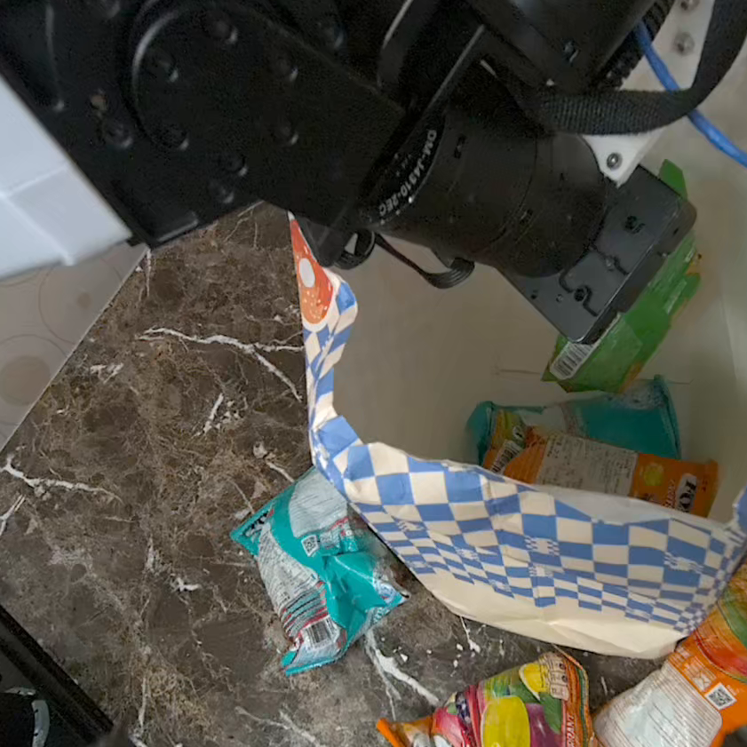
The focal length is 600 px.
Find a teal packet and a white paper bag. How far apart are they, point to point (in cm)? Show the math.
Teal packet: pixel (631, 419), depth ≈ 43.7 cm
White paper bag: pixel (572, 568), depth ≈ 23.0 cm
Difference across the image ≈ 10.8 cm
Depth difference = 43.7 − 23.0 = 20.7 cm
Distance = √(difference across the image² + depth difference²) = √(10.8² + 20.7²) = 23.3 cm
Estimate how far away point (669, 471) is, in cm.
39.0
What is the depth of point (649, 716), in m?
0.341
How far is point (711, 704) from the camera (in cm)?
32.9
